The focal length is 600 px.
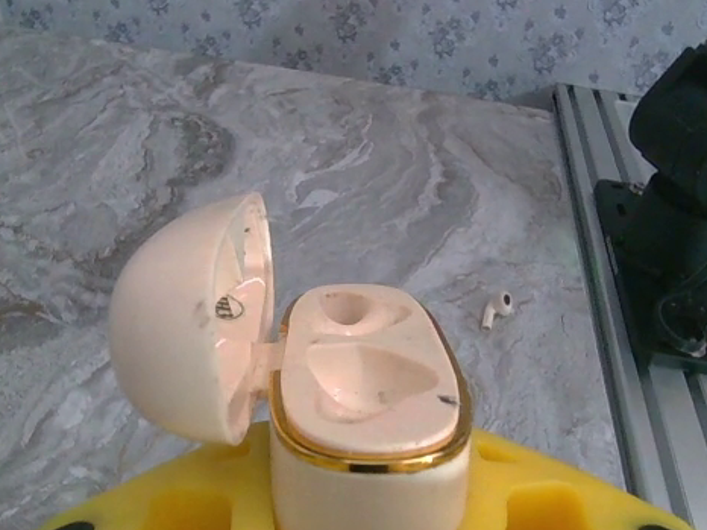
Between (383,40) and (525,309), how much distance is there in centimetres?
41.9

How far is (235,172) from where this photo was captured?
0.485 m

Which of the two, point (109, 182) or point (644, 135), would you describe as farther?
point (109, 182)

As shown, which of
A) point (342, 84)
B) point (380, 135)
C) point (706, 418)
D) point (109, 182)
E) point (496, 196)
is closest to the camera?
point (706, 418)

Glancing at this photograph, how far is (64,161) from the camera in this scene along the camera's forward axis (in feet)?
1.552

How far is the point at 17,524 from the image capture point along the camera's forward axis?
265 millimetres

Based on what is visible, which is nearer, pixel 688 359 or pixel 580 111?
pixel 688 359

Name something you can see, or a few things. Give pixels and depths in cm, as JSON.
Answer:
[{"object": "worktop", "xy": [43, 179], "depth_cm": 45.3}, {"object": "charging case", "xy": [370, 485], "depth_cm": 5.6}]

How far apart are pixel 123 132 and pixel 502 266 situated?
1.114ft

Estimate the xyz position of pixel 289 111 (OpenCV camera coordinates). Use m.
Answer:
(-0.062, -0.148, 0.570)

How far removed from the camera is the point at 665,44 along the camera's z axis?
63.7cm

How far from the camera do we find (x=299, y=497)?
0.060 meters

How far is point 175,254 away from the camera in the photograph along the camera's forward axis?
2.73 inches

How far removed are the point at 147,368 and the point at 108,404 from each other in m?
0.279

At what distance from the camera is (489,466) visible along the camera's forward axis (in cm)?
7.4

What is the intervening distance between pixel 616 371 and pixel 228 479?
0.345 m

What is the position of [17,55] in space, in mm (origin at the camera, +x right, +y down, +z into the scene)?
(-352, -219, 609)

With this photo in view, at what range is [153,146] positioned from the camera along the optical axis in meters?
0.503
